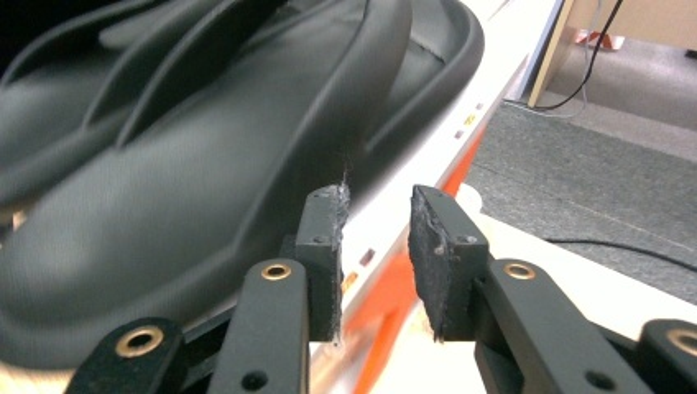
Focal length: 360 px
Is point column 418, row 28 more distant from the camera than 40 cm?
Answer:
no
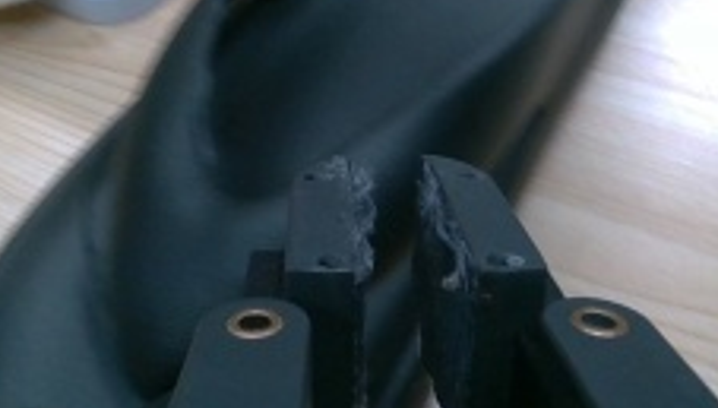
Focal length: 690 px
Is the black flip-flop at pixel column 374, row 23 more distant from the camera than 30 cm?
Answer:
no
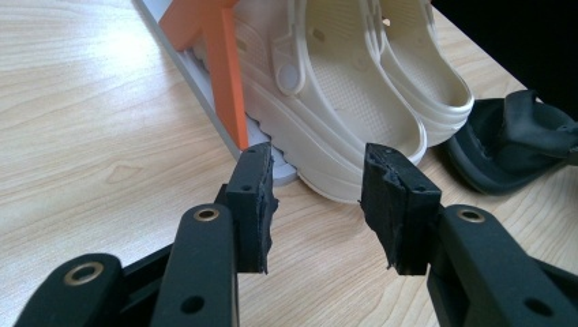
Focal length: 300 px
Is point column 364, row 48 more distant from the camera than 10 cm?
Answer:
yes
